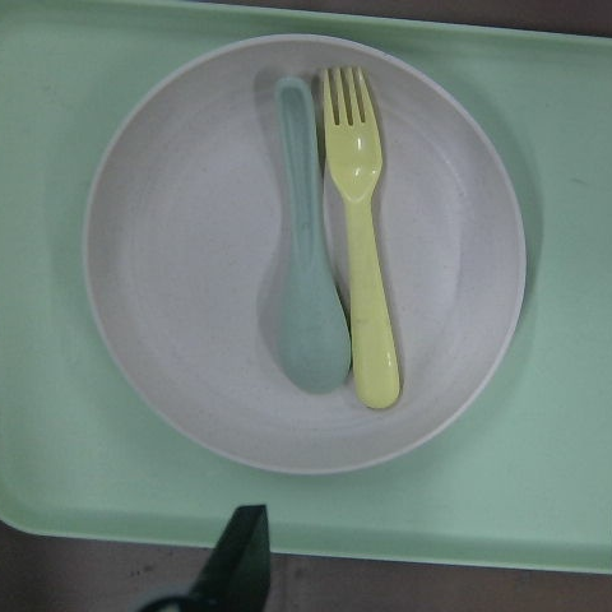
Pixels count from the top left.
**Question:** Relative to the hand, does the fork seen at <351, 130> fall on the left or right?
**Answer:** For the fork seen at <351, 130>, it's left.

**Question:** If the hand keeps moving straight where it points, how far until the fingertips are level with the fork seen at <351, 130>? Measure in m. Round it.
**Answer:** 0.12 m forward.

